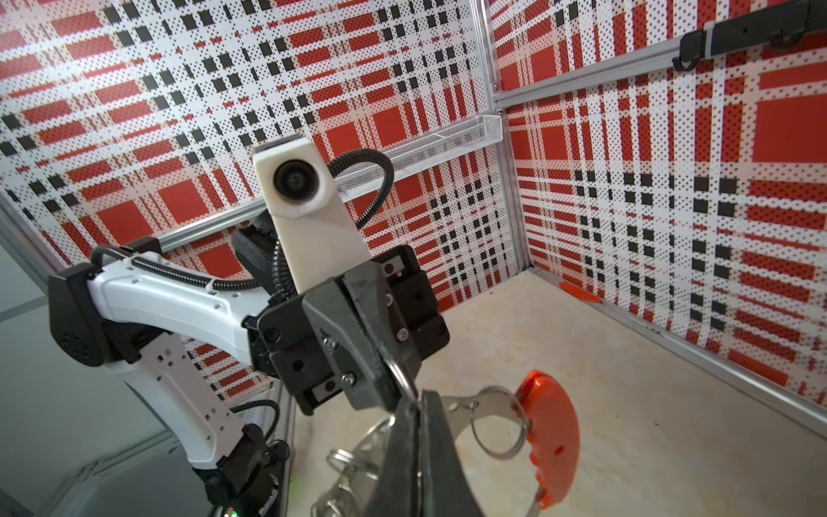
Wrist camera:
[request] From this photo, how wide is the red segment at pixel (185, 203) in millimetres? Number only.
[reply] 67
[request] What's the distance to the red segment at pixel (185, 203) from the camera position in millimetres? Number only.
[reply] 622
